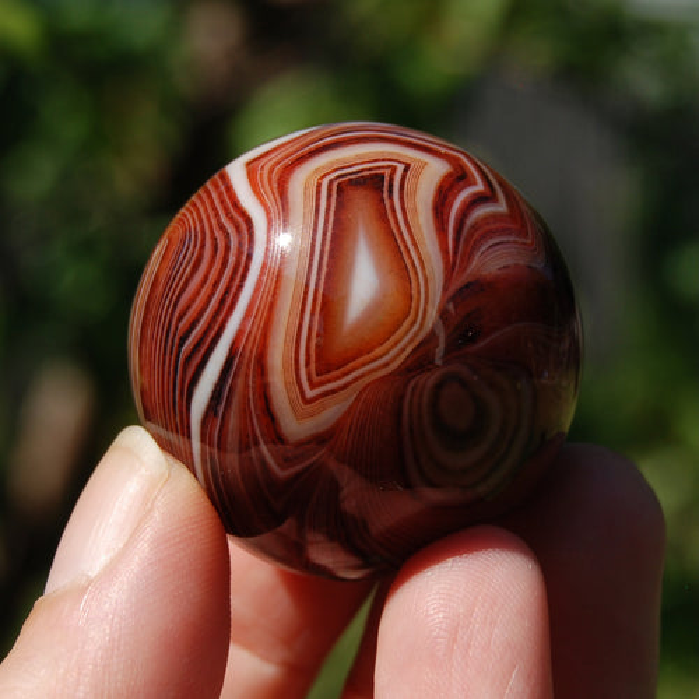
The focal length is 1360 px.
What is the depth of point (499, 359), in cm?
11.9
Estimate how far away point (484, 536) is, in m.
0.126
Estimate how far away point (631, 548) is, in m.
0.146
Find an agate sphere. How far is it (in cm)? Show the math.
Position in the image: (355, 346)
Edges: (137, 408), (569, 283)
Size in the image = sqrt((569 - 137)^2 + (408 - 283)^2) = 450 px
True size ≈ 3.9 cm
Distance = focal length * true size / size in the image = 1360 * 3.9 / 450 = 11.8 cm
